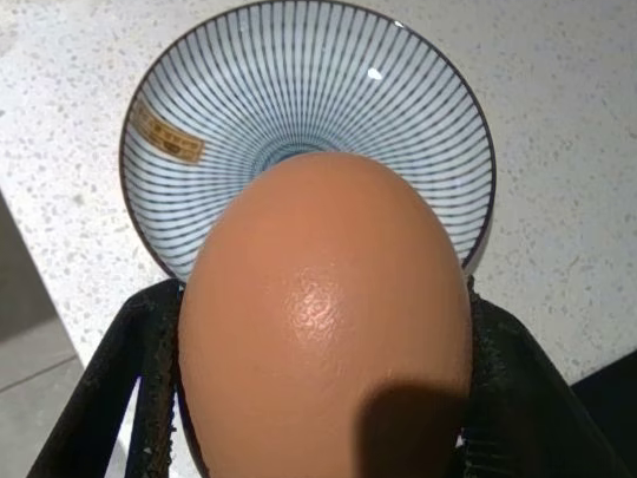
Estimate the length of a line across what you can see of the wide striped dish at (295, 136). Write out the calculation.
Real size ≈ 18.2 cm
Edges: (121, 145), (487, 127)
Size in the image = √((487 − 121)² + (145 − 127)²) = 366 px
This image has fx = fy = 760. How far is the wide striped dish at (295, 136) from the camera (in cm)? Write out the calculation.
Depth = focal length × real size ÷ size in the image = 760 × 18.2 ÷ 366 = 37.8 cm
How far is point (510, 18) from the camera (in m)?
0.432
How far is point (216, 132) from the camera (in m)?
0.386
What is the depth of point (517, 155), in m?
0.406
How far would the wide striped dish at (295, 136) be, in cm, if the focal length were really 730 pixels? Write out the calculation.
Depth = focal length × real size ÷ size in the image = 730 × 18.2 ÷ 366 = 36.3 cm
